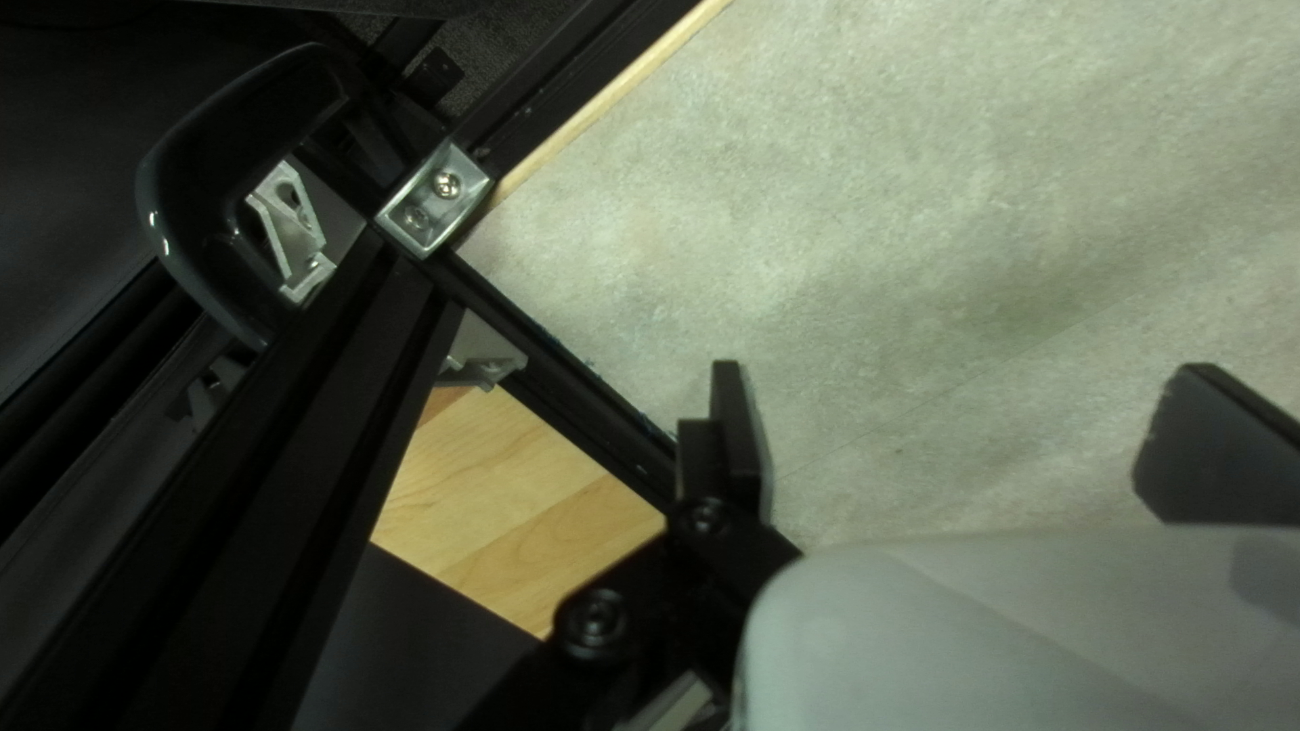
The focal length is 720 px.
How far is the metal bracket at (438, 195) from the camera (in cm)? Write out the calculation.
True span ≈ 3.4 cm
Edge pixels: (398, 239), (472, 160)
Span in pixels = sqrt((472 - 398)^2 + (239 - 160)^2) = 108 px
Depth = focal length * true span / span in pixels = 720 * 3.4 / 108 = 22.7 cm
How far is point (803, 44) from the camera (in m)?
0.21
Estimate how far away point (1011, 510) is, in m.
0.33
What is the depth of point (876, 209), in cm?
23.8
